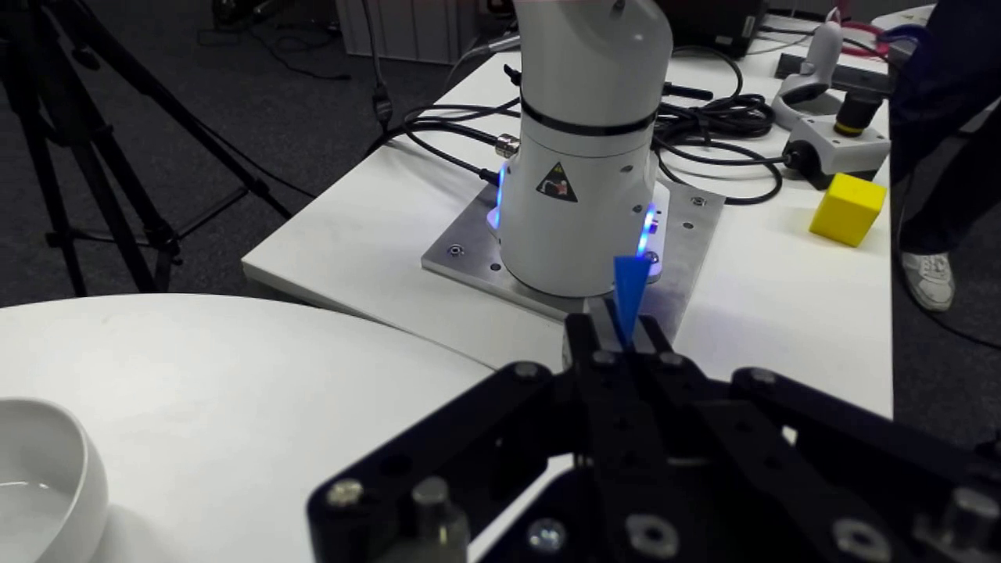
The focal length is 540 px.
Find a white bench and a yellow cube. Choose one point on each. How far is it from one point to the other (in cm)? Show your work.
White bench: pixel (367, 227), depth ≈ 59.0 cm
Yellow cube: pixel (849, 209), depth ≈ 55.0 cm
Offset across the image ≈ 50.5 cm
Depth offset = 59.0 − 55.0 = 4.0 cm
Straight-line distance = √(offset across the image² + depth offset²) = √(50.5² + 4.0²) = 50.7 cm
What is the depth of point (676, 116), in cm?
72.9
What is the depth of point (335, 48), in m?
2.721
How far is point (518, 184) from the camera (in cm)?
46.7
